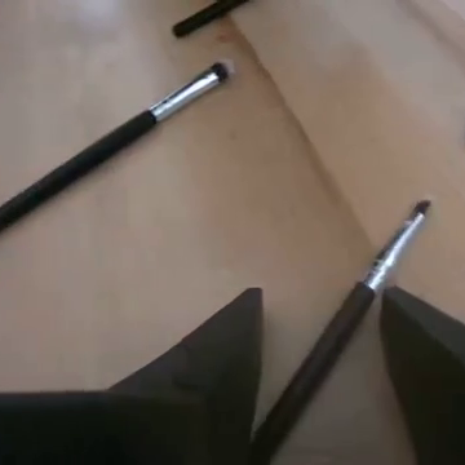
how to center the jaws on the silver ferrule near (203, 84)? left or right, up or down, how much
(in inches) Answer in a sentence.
The alignment correction needed for the silver ferrule near (203, 84) in the gripper frame is 1.7 inches to the left and 2.1 inches up.
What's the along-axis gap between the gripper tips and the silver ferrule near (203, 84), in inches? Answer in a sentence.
In the gripper's forward direction, the gap from the tips to the silver ferrule near (203, 84) measures 3.0 inches.
